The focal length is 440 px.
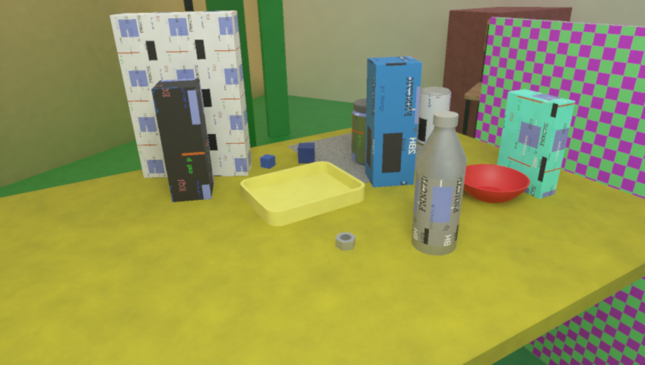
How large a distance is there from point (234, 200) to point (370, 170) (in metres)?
0.25

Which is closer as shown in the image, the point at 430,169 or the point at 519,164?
the point at 430,169

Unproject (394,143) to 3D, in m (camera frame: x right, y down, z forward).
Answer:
(0.126, -0.068, 0.765)

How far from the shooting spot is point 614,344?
1139 mm

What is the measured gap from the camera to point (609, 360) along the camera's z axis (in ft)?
3.81

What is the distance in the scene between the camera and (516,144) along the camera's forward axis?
2.498 feet

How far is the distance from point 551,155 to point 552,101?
0.09 metres

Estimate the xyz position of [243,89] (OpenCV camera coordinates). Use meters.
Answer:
(-0.150, -0.176, 0.825)

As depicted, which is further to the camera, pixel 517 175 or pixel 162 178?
pixel 162 178

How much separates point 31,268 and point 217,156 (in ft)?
1.17

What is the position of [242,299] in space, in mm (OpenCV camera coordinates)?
(-96, 140, 524)

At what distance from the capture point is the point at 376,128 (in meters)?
0.75

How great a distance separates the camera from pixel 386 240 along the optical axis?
0.63m

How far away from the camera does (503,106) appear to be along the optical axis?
1.27 metres

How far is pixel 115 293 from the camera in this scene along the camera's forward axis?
540 millimetres

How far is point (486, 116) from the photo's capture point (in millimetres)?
1338

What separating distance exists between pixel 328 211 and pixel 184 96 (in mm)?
295

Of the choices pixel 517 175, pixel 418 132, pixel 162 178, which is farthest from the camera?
pixel 418 132

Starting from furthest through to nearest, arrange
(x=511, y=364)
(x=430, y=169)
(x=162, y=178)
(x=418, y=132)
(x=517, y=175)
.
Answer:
1. (x=511, y=364)
2. (x=418, y=132)
3. (x=162, y=178)
4. (x=517, y=175)
5. (x=430, y=169)

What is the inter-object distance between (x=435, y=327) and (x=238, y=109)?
52.0cm

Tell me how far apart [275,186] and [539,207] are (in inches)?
17.70

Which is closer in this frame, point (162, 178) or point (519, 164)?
point (519, 164)

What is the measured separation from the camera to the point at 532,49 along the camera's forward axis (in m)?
1.16
